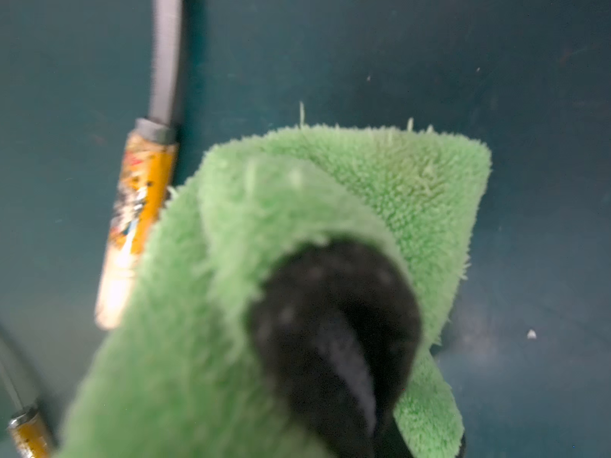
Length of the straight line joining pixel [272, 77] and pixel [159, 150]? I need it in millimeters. Around 71 mm
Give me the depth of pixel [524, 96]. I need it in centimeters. Around 9.5 cm
